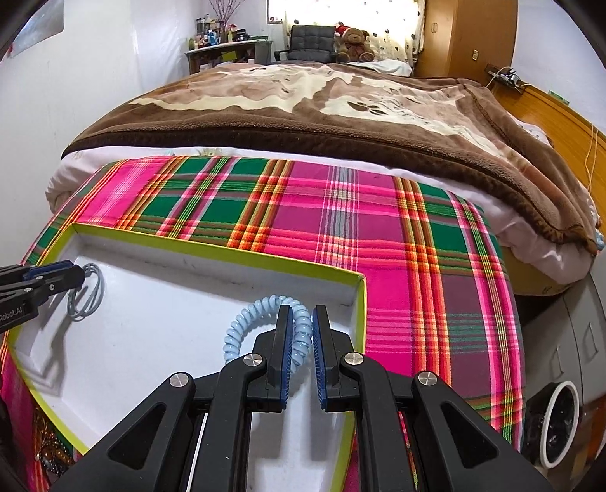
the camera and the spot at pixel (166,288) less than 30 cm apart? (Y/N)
Y
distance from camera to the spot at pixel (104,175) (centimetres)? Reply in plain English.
26.6 cm or so.
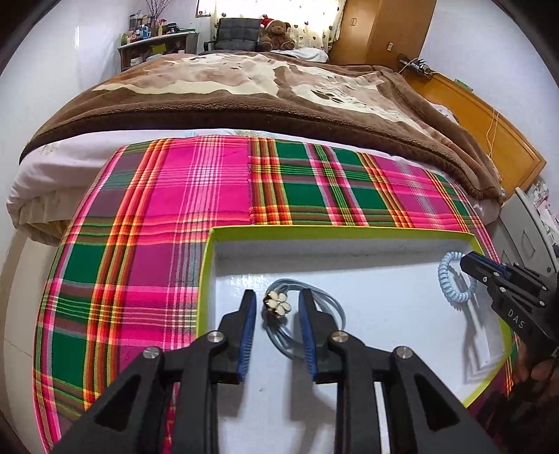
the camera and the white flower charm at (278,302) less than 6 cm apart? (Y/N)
N
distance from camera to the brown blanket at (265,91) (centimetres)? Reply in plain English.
51.5 cm or so.
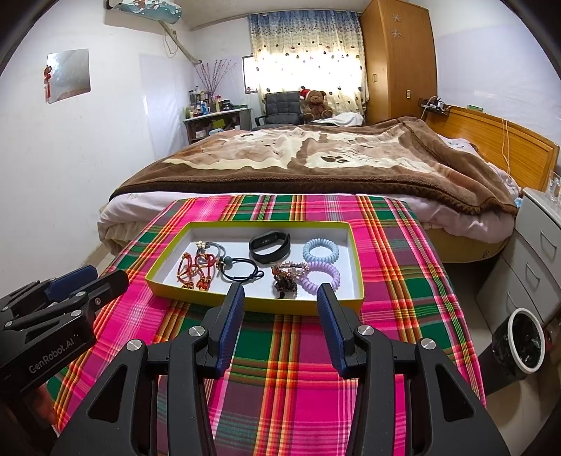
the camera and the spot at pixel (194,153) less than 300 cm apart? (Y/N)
Y
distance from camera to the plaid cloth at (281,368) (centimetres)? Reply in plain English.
18.4 cm or so.
